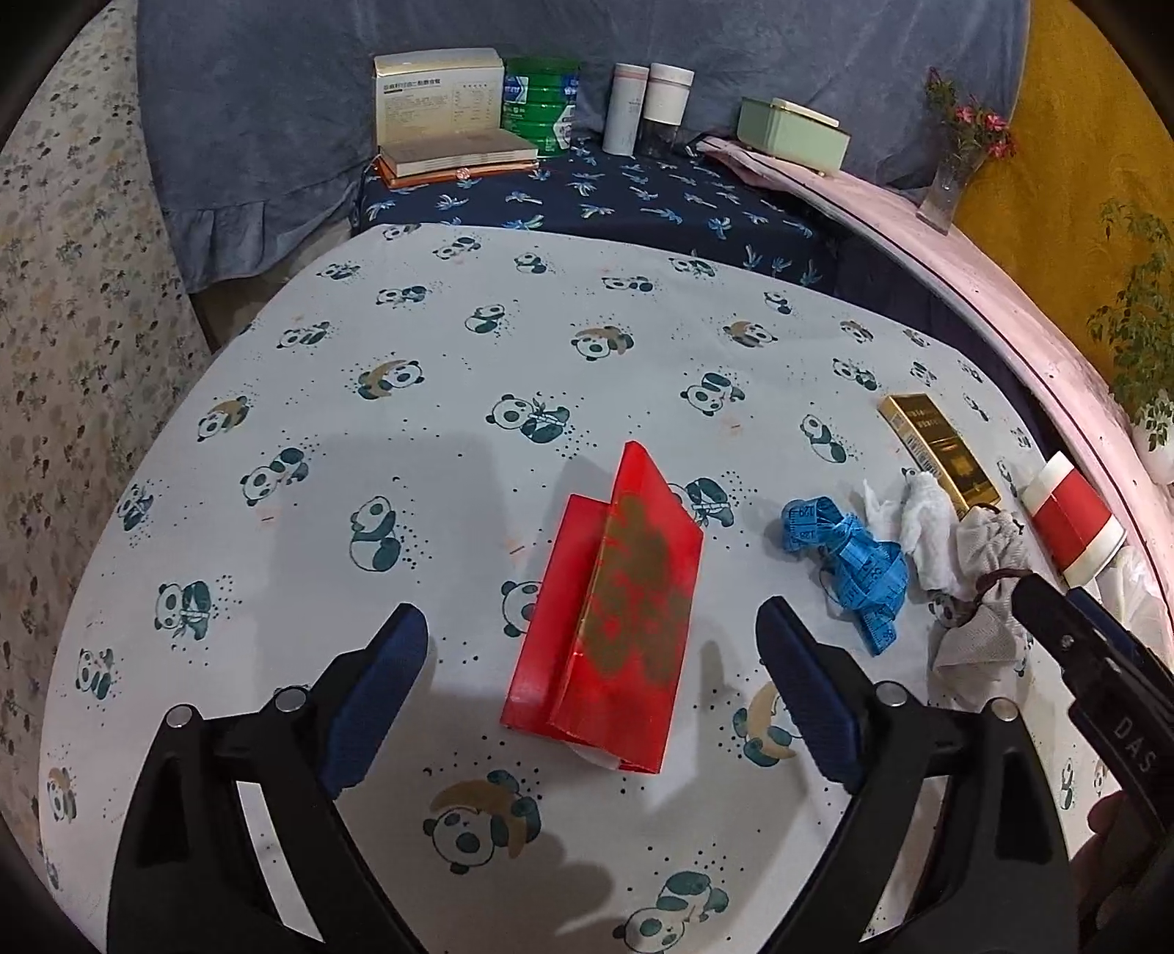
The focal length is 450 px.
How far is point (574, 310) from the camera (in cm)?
26.1
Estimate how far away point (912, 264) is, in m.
0.44
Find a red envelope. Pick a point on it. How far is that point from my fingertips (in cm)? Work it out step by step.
Where the fingertips would meet: at (588, 594), depth: about 13.1 cm
Red envelope: at (596, 674), depth: about 10.1 cm
Ahead = object depth - fingertip depth = 10.1 - 13.1 = -3.0 cm
Right of the fingertips: about 0.2 cm
Down from the fingertips: about 1.2 cm
Distance = sqrt(ahead^2 + right^2 + down^2) = sqrt((-3.0)^2 + 0.2^2 + 1.2^2) = 3.2 cm
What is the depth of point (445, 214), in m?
0.41
